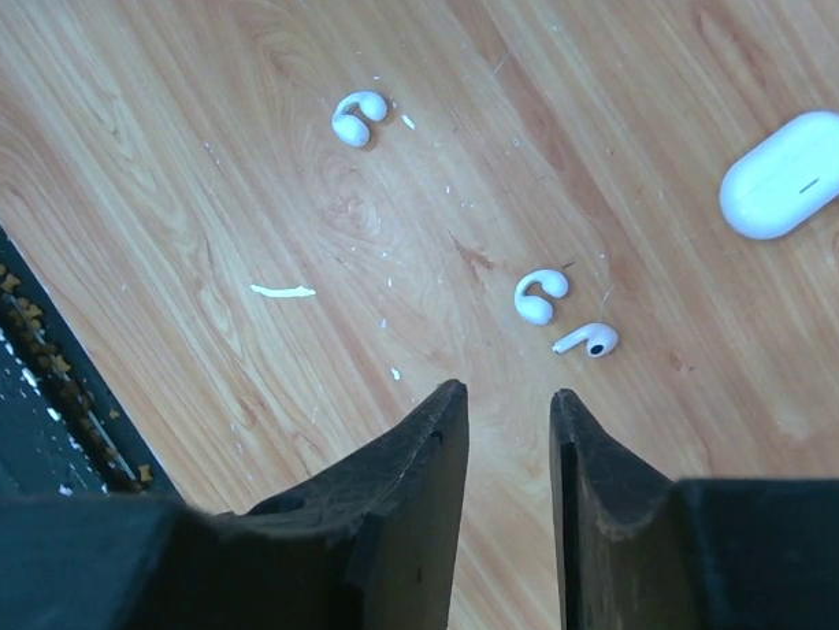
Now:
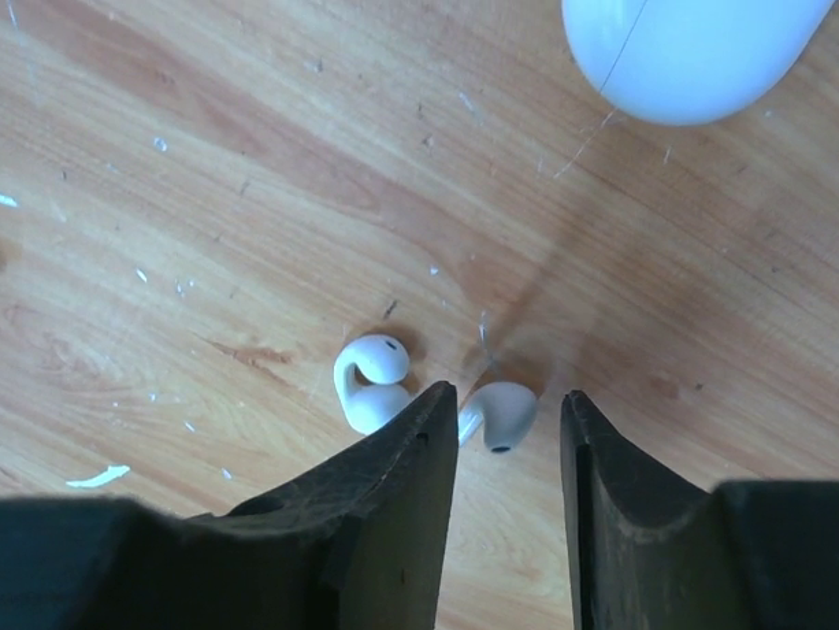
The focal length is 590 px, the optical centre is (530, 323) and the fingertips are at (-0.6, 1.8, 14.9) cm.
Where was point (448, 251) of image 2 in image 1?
[614, 249]
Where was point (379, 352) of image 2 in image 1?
[557, 279]
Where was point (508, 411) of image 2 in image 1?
[603, 338]
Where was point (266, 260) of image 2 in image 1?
[523, 213]
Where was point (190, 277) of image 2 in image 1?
[474, 202]
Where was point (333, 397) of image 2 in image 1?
[503, 298]
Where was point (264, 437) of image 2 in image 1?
[434, 307]
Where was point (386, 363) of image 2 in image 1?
[558, 286]
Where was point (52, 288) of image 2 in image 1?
[387, 171]
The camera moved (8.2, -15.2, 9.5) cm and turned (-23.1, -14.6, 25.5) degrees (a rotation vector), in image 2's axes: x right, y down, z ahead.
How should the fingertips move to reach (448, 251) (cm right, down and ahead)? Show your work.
Match in image 1: (614, 249)
Lens distortion: small
Without the rotation = (614, 249) rotated by (23.1, 14.6, -25.5) degrees = (689, -107)
Shift in y = -107 - 251 = -358 px
Pixels from centre = -107 - 323 = -430 px
Depth = (focal length * move down - pixels from centre * move ahead) / shift = (590 * (-15.2) - (-430) * 9.5) / (-358) = (-8968 - (-4085)) / (-358) = -4883 / (-358) = 13.6 cm
Right of the camera = (x - centre x) * depth / focal length = (448 - 530) * 13.6 / 590 = -1.9 cm
Down from the camera = (y - centre y) * depth / focal length = (251 - 323) * 13.6 / 590 = -1.7 cm
Offset = (right, down, depth) - fingertips = (-1.9, -1.7, 13.6) - (-0.6, 1.8, 14.9) = (-1.3, -3.5, -1.3) cm
Would closing now pinch that exact spot? no
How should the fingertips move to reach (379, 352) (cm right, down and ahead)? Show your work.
Match in image 1: (557, 279)
Lens distortion: small
Without the rotation = (557, 279) rotated by (23.1, 14.6, -25.5) degrees = (638, -29)
Shift in y = -29 - 352 = -381 px
Pixels from centre = -29 - 323 = -352 px
Depth = (focal length * move down - pixels from centre * move ahead) / shift = (590 * (-15.2) - (-352) * 9.5) / (-381) = (-8968 - (-3344)) / (-381) = -5624 / (-381) = 14.8 cm
Right of the camera = (x - centre x) * depth / focal length = (379 - 530) * 14.8 / 590 = -3.8 cm
Down from the camera = (y - centre y) * depth / focal length = (352 - 323) * 14.8 / 590 = 0.7 cm
Offset = (right, down, depth) - fingertips = (-3.8, 0.7, 14.8) - (-0.6, 1.8, 14.9) = (-3.2, -1.1, -0.1) cm
Would closing now pinch that exact spot? maybe
